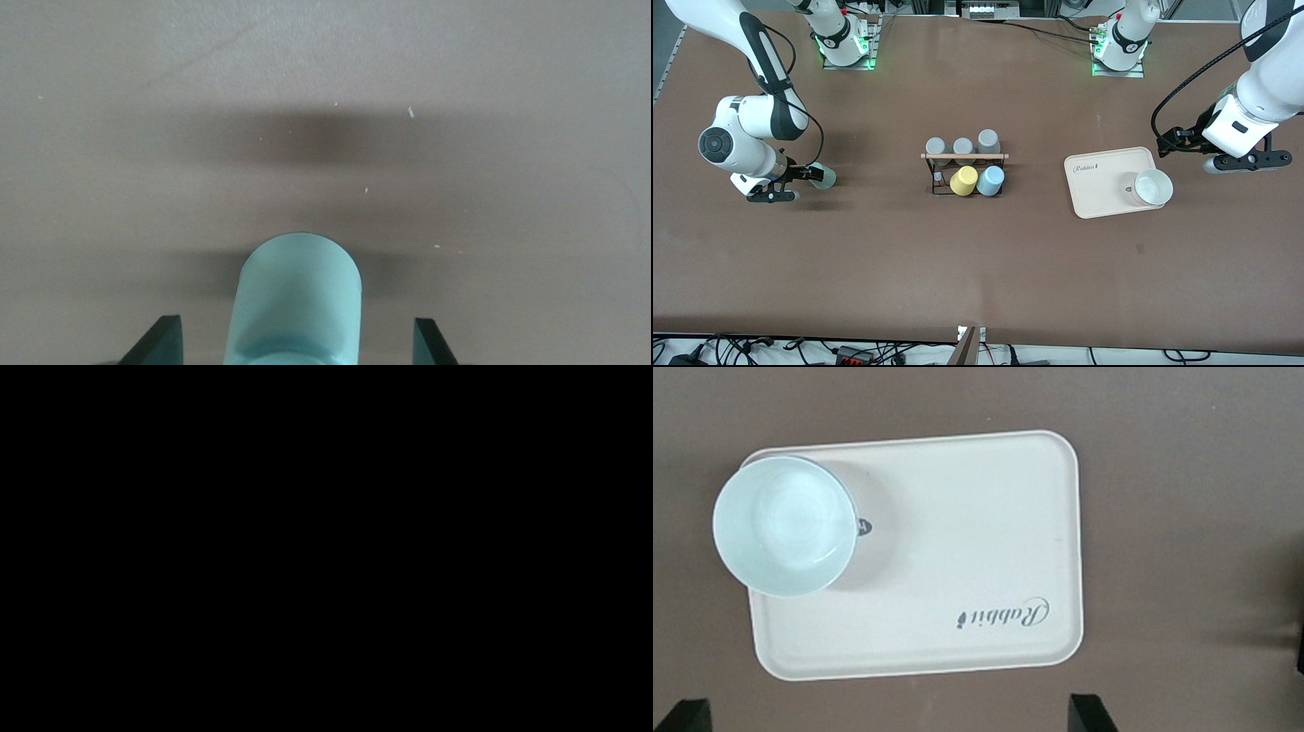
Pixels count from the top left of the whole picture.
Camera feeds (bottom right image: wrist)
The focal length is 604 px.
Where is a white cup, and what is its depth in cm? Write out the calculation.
Location: (788, 522)
Edges: (733, 475), (836, 578)
Apparent size = √((836 − 733)² + (578 − 475)²) = 146 px
Real size ≈ 12.1 cm
Depth = focal length × real size ÷ apparent size = 604 × 12.1 ÷ 146 = 50.1 cm
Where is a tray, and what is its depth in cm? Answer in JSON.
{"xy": [958, 554], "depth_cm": 55.8}
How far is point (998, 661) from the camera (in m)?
0.570
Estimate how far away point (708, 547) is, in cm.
56.2
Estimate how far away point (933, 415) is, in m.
0.542
